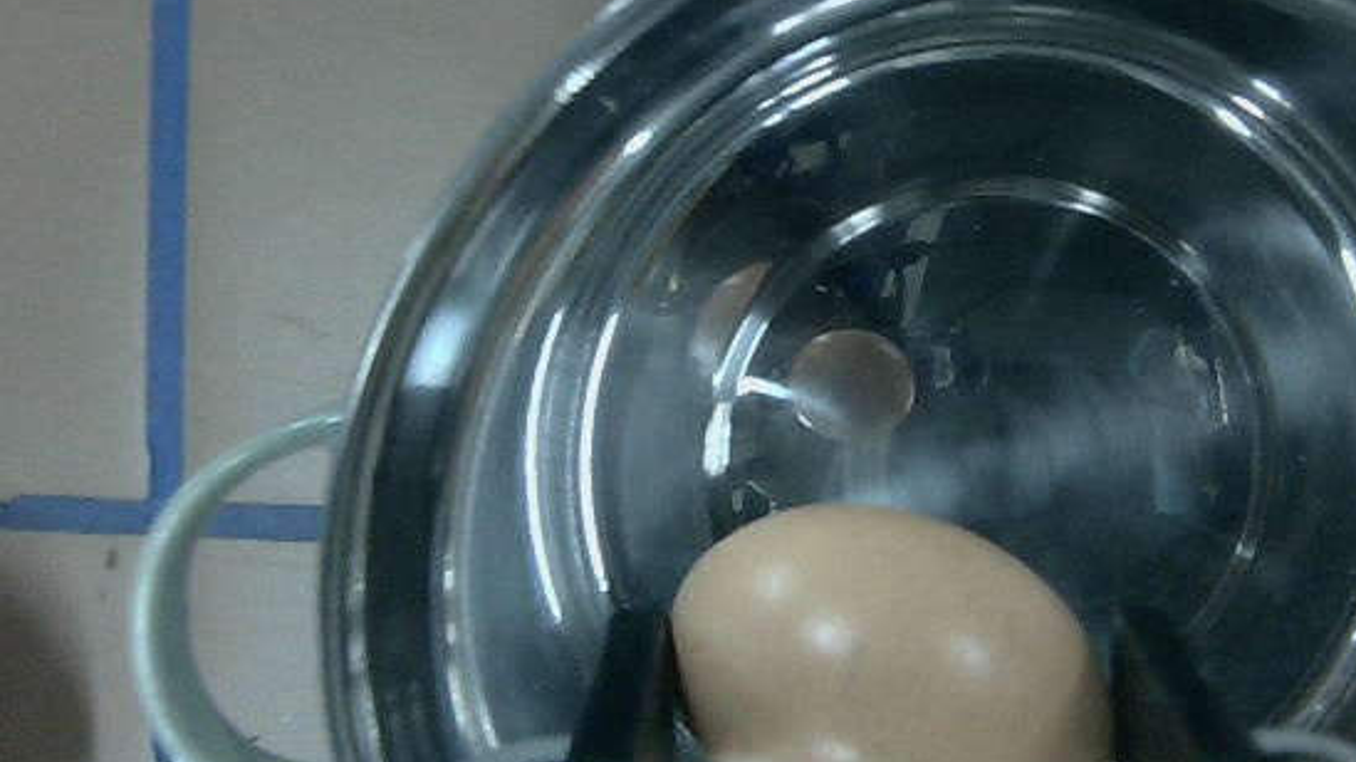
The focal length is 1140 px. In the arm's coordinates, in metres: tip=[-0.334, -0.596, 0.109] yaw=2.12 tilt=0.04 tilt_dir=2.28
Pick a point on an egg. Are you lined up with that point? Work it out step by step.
Egg: pixel (889, 664)
Where the gripper would land: (887, 672)
Error right in the picture ≈ -0.001 m
Error up in the picture ≈ 0.011 m
Picture right, in the arm's axes = (cos(yaw), sin(yaw)) = (cos(2.12), sin(2.12)) = (-0.522, 0.853)
Picture up, in the arm's axes = (-sin(yaw), cos(yaw)) = (-0.853, -0.522)
Move = error right × picture right + error up × picture up = -0.001 × (-0.522, 0.853) + 0.011 × (-0.853, -0.522) = (-0.009, -0.007) m
Target = tip + move = (-0.334, -0.596) + (-0.009, -0.007) = (-0.343, -0.603) m
Distance to move = √((-0.009)² + (-0.007)²) = 0.011 m
Lined up (within 0.02 m)? 0.011 < 0.02, so yes
